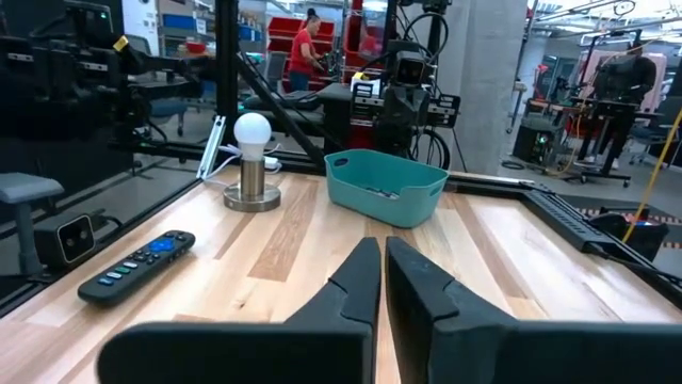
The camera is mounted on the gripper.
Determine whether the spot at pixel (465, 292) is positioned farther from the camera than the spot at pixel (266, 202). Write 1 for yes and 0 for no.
0

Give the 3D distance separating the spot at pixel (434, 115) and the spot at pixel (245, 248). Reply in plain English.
As the crow flies, the spot at pixel (434, 115) to the spot at pixel (245, 248) is 391 millimetres.

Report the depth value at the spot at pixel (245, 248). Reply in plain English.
Seen from the camera, the spot at pixel (245, 248) lies at a depth of 458 millimetres.

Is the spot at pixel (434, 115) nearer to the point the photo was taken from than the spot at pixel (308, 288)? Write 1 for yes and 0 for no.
0

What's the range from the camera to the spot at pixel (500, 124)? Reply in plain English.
From where the picture was taken, the spot at pixel (500, 124) is about 2338 millimetres away.

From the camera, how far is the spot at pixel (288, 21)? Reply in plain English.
Relative to the camera, the spot at pixel (288, 21) sits at a depth of 5055 millimetres.

